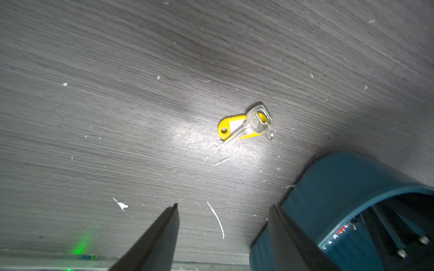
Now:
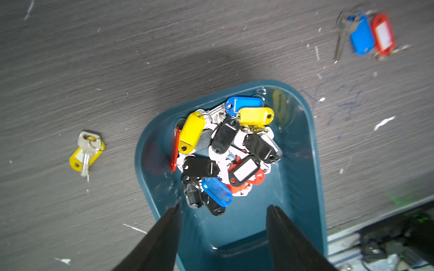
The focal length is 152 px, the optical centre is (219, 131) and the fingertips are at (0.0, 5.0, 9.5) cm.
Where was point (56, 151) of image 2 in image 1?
[216, 103]
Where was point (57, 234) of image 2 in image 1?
[137, 178]
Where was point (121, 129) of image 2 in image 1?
[289, 126]
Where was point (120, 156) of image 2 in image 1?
[264, 147]
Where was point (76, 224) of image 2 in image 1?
[165, 180]
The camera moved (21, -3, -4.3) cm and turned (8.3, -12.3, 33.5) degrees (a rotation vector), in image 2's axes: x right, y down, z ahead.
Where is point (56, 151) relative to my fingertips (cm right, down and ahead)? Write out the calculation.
In image 1: (216, 103)
Lens distortion: small
With the camera's turn undone = (216, 103) rotated by (-8.3, 12.3, -33.5) degrees = (238, 121)
Shift in x = 238 - 56 = 182 px
Pixels from centre = 238 - 219 = 19 px
Depth = (focal length * move right - pixels from centre * move ahead) / shift = (152 * 21 - 19 * (-4.3)) / 182 = (3192 - (-81.7)) / 182 = 3273.7 / 182 = 18.0 cm
Right of the camera = (x - centre x) * depth / focal length = (56 - 219) * 18.0 / 152 = -19.3 cm
Down from the camera = (y - centre y) * depth / focal length = (151 - 131) * 18.0 / 152 = 2.4 cm
From the fingertips = (right, down, depth) - fingertips = (-19.3, 2.4, 18.0) - (0.0, 5.0, 9.5) = (-19.3, -2.6, 8.5) cm
Between the fingers? no
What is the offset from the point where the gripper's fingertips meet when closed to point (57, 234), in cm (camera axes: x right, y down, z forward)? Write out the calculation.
In image 1: (137, 178)
Lens distortion: small
With the camera's turn undone = (137, 178) rotated by (-8.3, 12.3, -33.5) degrees = (214, 228)
Shift in x = 214 - 57 = 157 px
Pixels from centre = 214 - 219 = -5 px
Depth = (focal length * move right - pixels from centre * move ahead) / shift = (152 * 21 - (-5) * (-4.3)) / 157 = (3192 - 21.5) / 157 = 3170.5 / 157 = 20.2 cm
Right of the camera ~ -21.7 cm
Down from the camera ~ 12.9 cm
From the fingertips = (right, down, depth) - fingertips = (-21.7, 12.9, 20.2) - (0.0, 5.0, 9.5) = (-21.7, 7.9, 10.7) cm
Between the fingers? no
